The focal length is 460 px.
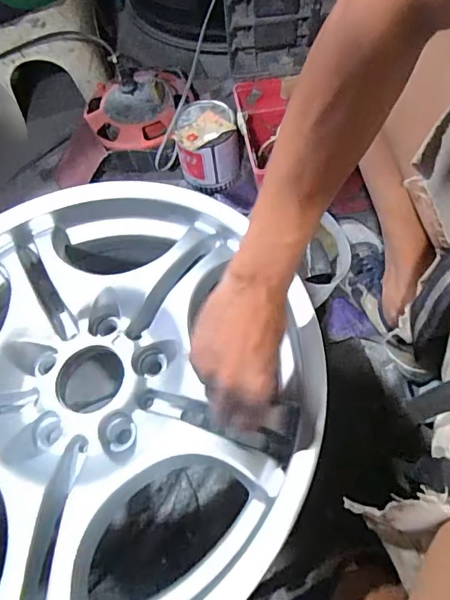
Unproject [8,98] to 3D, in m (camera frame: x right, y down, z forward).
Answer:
(-0.402, -0.378, 0.833)

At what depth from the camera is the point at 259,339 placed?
15.22 inches

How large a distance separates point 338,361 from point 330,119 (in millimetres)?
439

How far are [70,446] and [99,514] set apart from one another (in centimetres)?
7.4

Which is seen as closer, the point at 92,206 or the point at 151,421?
the point at 151,421

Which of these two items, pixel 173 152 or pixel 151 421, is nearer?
pixel 151 421

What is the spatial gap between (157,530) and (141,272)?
0.306 meters

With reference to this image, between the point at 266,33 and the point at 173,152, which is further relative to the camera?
the point at 173,152

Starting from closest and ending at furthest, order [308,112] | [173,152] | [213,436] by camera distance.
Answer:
[308,112] < [213,436] < [173,152]

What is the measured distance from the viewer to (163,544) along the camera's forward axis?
0.607 meters

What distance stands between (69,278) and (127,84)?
426mm

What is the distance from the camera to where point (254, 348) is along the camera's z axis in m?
0.384

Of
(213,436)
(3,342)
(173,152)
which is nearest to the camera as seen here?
(213,436)

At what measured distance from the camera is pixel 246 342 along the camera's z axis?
38.4cm

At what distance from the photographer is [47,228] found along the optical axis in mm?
582

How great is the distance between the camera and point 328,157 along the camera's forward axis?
0.328 metres

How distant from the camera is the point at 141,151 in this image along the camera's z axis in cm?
76.8

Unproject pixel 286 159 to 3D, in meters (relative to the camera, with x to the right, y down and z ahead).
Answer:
(0.047, -0.109, 0.338)

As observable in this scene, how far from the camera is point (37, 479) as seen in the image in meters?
0.464

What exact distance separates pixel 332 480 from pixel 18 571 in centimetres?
33.9

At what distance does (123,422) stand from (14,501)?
4.19 inches

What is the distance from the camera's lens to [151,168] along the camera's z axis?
2.627ft

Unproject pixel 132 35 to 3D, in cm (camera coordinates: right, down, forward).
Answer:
(-21.1, -60.1, 96.9)
